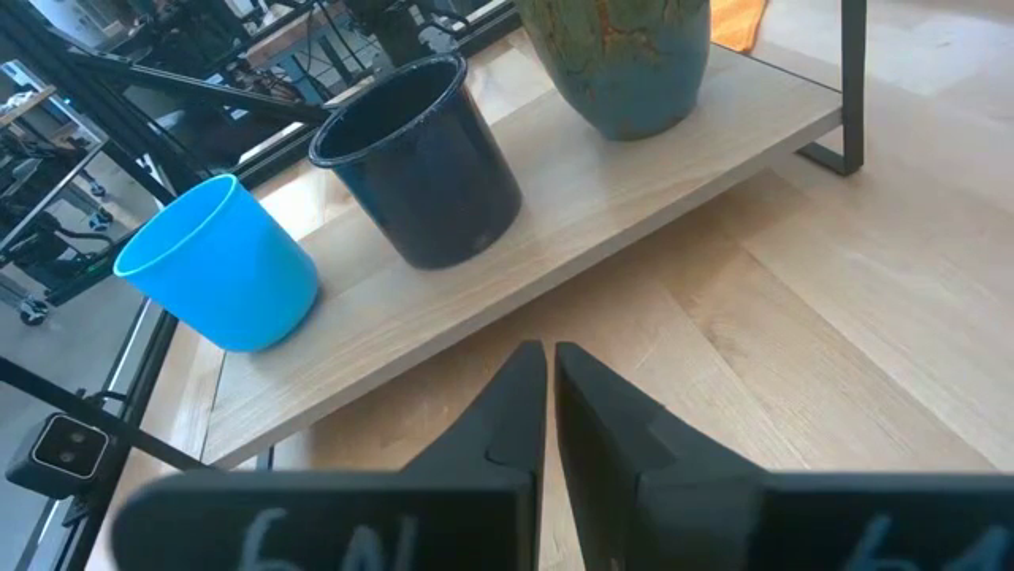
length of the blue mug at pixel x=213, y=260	113 mm.
